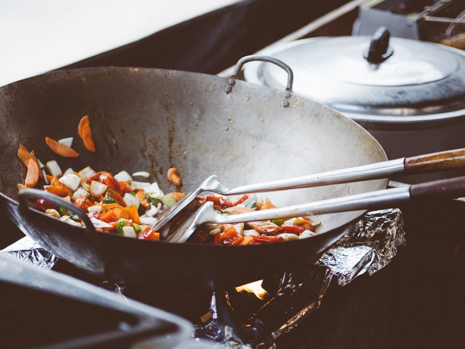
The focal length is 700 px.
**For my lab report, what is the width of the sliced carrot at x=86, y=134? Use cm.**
1.9

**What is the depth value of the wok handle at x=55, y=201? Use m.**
0.734

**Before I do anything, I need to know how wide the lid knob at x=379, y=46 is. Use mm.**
43

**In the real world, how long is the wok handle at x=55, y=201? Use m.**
0.087

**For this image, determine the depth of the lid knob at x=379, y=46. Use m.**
1.182

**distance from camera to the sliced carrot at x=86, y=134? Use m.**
1.077

